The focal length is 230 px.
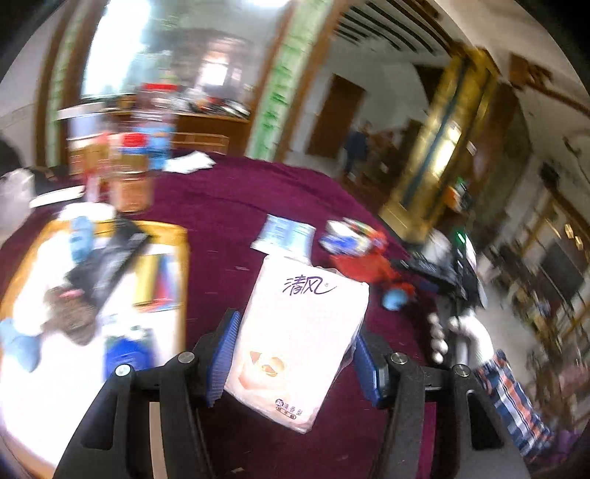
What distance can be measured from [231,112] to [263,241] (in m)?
1.087

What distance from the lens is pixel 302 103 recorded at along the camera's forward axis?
1.156 m

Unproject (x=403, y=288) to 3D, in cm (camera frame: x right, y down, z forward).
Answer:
(19.7, 6.1, 36.0)

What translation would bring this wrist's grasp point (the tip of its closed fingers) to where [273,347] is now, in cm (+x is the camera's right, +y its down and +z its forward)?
(-0.8, 0.9, -3.0)

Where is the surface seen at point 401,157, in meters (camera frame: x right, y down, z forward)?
(1.816, -1.592, 3.190)

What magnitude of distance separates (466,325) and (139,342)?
39.2 centimetres

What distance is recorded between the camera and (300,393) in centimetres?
9.1

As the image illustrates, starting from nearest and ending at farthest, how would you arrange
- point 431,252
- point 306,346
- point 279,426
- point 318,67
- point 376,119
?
point 306,346 < point 279,426 < point 318,67 < point 431,252 < point 376,119

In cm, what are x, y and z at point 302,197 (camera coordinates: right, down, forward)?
(3.0, -16.1, 62.9)

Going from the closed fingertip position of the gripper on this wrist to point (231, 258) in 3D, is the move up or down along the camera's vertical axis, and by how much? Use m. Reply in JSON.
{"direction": "up", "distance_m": 0.028}

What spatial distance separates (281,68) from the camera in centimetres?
105.8

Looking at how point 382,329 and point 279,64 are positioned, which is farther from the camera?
point 279,64

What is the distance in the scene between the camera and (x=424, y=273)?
298 millimetres

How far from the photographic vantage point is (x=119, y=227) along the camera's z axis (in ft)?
0.777

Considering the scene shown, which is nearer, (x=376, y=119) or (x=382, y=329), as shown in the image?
(x=382, y=329)

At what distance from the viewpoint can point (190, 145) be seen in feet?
3.498

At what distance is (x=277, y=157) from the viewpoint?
1.423 metres

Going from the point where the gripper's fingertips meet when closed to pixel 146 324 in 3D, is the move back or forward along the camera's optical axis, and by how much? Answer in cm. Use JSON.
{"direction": "forward", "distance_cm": 5.4}

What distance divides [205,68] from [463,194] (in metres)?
2.768

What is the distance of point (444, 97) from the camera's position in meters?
1.442

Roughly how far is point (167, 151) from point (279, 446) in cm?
59.6

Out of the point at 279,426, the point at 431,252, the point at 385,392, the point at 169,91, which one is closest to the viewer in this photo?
the point at 385,392

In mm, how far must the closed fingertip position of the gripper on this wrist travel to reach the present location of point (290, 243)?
272

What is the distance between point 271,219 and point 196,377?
39.6 centimetres

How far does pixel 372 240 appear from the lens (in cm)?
44.9

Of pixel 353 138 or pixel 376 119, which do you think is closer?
pixel 353 138

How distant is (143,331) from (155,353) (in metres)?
0.026
